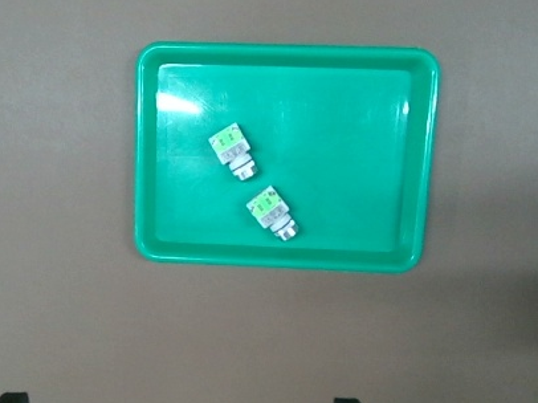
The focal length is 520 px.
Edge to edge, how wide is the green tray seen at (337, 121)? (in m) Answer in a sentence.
Width-wise, the green tray seen at (337, 121) comes in at 0.336 metres.

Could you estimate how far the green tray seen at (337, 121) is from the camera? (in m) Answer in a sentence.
The green tray seen at (337, 121) appears at a camera distance of 0.598 metres.

